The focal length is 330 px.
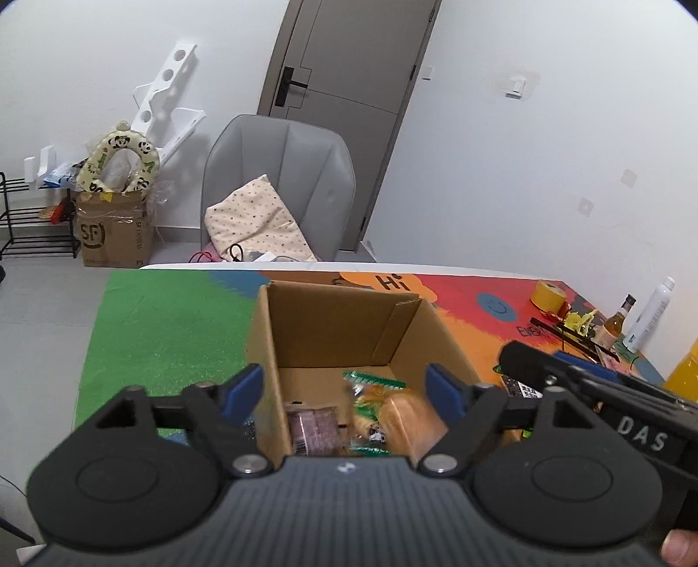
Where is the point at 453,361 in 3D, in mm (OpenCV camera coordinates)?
(90, 58, 256)

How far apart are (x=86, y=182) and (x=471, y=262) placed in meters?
1.82

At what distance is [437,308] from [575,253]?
766 mm

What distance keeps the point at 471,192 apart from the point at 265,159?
92.5 cm

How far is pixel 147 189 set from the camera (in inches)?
49.29

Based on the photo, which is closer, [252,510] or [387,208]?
[252,510]

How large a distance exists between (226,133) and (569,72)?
1266 mm

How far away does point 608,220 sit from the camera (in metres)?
0.78

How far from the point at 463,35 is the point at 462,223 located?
1.10 m

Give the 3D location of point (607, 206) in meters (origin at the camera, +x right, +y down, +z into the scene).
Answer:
(0.855, -0.277, 0.772)

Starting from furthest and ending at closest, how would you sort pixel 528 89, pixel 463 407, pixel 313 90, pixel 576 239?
pixel 313 90 > pixel 528 89 > pixel 576 239 > pixel 463 407

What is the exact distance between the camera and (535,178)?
3.416 ft

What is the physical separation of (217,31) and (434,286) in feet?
5.46

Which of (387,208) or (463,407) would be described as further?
(387,208)

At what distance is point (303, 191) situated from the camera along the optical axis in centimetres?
99.7

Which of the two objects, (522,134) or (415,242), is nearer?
(522,134)

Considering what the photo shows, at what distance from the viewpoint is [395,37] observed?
4.866 feet

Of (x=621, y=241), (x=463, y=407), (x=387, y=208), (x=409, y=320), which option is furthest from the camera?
(x=387, y=208)

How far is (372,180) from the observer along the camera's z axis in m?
2.04

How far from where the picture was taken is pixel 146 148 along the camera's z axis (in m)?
1.12

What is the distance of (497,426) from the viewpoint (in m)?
0.08

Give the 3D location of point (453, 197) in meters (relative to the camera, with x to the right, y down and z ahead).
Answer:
(0.524, -0.454, 1.467)

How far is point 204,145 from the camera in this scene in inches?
60.24
